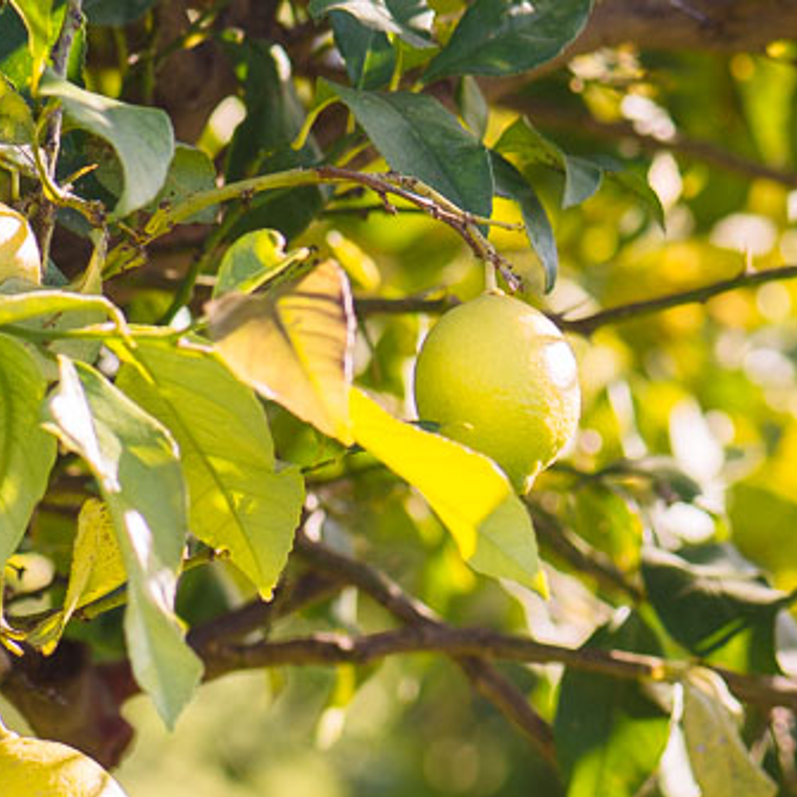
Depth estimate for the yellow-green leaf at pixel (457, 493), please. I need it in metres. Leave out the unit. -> 0.81
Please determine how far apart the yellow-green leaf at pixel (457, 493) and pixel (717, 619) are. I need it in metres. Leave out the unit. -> 0.50
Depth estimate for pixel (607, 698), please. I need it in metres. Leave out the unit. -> 1.24
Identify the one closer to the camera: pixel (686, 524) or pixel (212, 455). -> pixel (212, 455)
